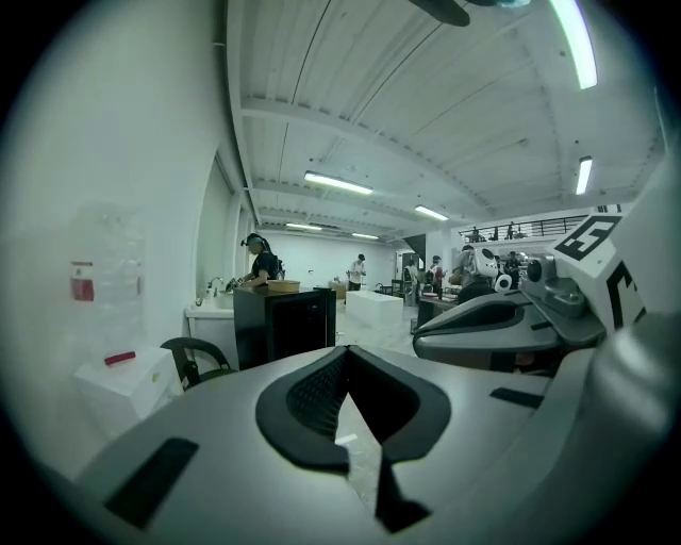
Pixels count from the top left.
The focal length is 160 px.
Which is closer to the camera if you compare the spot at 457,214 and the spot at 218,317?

the spot at 218,317

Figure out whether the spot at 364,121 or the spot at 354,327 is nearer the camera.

the spot at 364,121

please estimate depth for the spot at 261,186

2.71 metres

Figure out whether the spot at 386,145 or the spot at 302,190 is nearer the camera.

the spot at 386,145

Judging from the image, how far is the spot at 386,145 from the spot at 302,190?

1.96 metres

